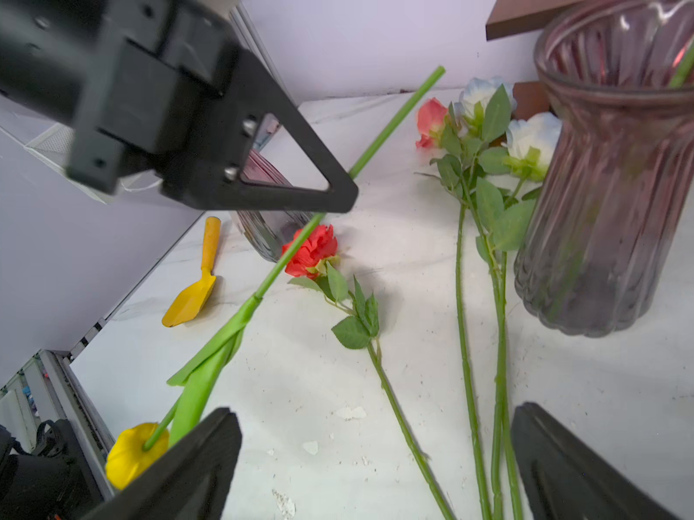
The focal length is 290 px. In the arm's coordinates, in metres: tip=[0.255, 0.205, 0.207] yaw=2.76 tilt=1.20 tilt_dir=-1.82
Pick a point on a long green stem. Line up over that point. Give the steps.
Long green stem: at (373, 354)
Where the gripper would land: (454, 482)
Error right in the picture ≈ -0.065 m
Error up in the picture ≈ 0.104 m
Picture right, in the arm's axes = (cos(yaw), sin(yaw)) = (cos(2.76), sin(2.76)) = (-0.928, 0.372)
Picture up, in the arm's axes = (-sin(yaw), cos(yaw)) = (-0.372, -0.928)
Move = error right × picture right + error up × picture up = -0.065 × (-0.928, 0.372) + 0.104 × (-0.372, -0.928) = (0.022, -0.121) m
Target = tip + move = (0.255, 0.205) + (0.022, -0.121) = (0.277, 0.084) m
Length of the move = √(0.022² + (-0.121)²) = 0.123 m
Lined up before moving (within 0.02 m)? 0.123 ≥ 0.02, so no
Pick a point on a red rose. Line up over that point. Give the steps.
Red rose: at (318, 248)
Where the gripper would land: (454, 482)
Error right in the picture ≈ -0.120 m
Error up in the picture ≈ 0.219 m
Picture right, in the arm's axes = (cos(yaw), sin(yaw)) = (cos(2.76), sin(2.76)) = (-0.928, 0.372)
Picture up, in the arm's axes = (-sin(yaw), cos(yaw)) = (-0.372, -0.928)
Move = error right × picture right + error up × picture up = -0.120 × (-0.928, 0.372) + 0.219 × (-0.372, -0.928) = (0.030, -0.248) m
Target = tip + move = (0.255, 0.205) + (0.030, -0.248) = (0.285, -0.043) m
Length of the move = √(0.030² + (-0.248)²) = 0.250 m
Lined up before moving (within 0.02 m)? 0.250 ≥ 0.02, so no
